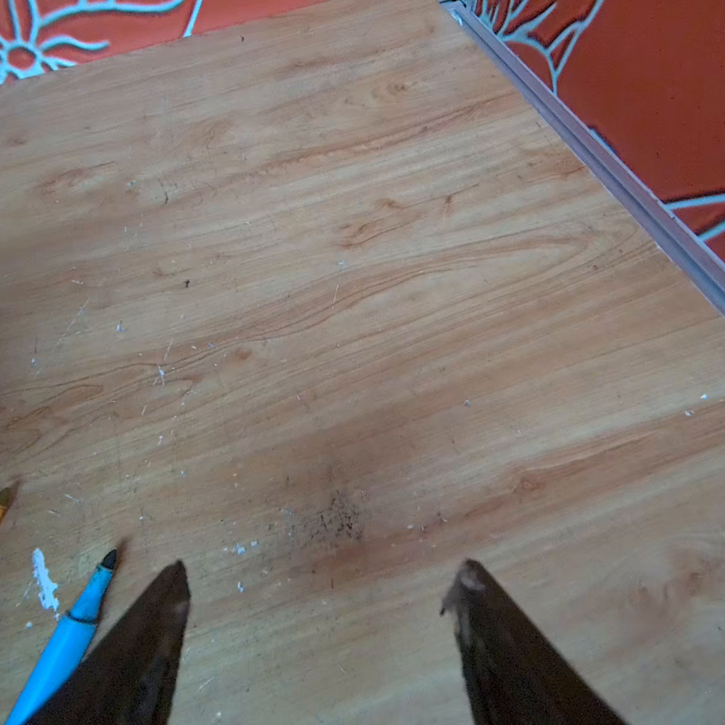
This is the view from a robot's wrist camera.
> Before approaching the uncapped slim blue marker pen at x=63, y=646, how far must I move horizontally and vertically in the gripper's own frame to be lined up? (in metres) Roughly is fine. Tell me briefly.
You'd move 0.10 m to the left and 0.09 m down.
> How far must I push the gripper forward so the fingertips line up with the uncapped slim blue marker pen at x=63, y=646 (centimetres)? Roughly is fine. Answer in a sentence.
In the pointing direction, the distance still to close between the jaws and the uncapped slim blue marker pen at x=63, y=646 is 4 cm.
